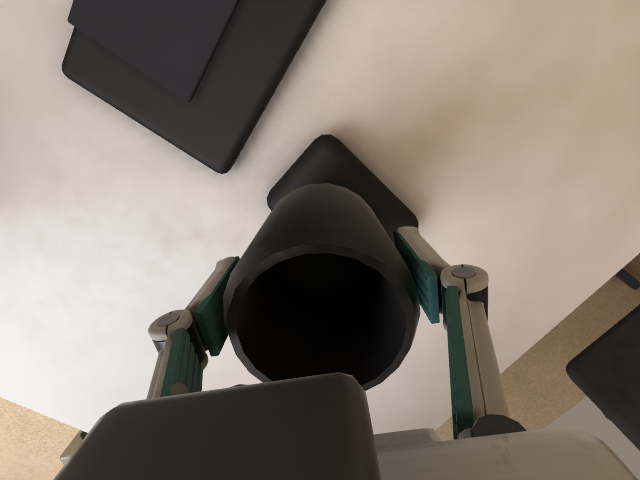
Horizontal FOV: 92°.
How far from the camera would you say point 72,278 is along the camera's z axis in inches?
13.27

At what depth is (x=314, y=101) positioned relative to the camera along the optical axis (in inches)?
10.74

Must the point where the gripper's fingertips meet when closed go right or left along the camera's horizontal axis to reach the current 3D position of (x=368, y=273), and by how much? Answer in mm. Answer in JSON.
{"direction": "right", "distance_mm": 36}

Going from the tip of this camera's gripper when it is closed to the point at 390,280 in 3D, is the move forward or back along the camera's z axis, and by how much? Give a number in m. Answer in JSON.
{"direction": "back", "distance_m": 0.043}

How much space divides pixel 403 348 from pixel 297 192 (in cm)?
12.0

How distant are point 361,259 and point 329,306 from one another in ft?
0.346

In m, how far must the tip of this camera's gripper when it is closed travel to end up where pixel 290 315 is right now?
0.048

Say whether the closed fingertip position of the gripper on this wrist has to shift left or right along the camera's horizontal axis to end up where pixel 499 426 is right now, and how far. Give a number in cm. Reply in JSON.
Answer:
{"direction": "right", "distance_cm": 3.0}

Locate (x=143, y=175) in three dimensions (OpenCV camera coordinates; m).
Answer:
(-0.169, -0.062, 0.297)

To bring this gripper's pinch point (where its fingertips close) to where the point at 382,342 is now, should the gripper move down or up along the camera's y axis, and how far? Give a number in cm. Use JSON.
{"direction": "down", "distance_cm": 3.6}

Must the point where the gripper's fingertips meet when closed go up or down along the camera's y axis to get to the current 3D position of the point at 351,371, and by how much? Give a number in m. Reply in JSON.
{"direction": "down", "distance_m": 0.051}

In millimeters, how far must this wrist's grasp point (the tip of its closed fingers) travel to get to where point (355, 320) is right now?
47

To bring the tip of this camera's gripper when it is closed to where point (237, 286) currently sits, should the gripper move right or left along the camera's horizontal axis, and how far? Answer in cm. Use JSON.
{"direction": "left", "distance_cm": 3.4}

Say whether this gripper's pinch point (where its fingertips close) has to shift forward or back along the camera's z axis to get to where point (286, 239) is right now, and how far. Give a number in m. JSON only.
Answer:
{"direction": "back", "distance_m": 0.044}

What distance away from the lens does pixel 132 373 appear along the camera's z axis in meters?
0.385

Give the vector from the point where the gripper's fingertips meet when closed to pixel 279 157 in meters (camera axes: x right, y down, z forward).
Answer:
(-0.037, -0.095, 0.118)

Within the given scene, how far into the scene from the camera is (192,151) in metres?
0.268

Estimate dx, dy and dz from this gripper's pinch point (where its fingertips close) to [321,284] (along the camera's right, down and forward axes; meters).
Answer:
(0.002, 0.016, 0.060)

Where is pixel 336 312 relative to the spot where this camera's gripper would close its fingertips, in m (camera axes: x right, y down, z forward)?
(0.012, 0.032, 0.042)

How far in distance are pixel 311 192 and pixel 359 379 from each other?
0.363 feet
